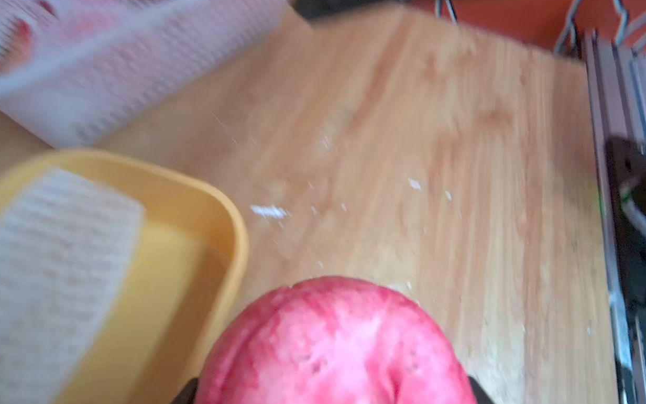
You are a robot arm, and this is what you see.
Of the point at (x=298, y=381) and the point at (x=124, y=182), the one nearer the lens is the point at (x=298, y=381).
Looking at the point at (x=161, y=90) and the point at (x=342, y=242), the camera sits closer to the point at (x=342, y=242).
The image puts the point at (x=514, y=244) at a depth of 30.8 centimetres.
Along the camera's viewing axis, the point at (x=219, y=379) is 7.5 centimetres out.
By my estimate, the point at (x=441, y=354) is 7.6 centimetres from the camera.
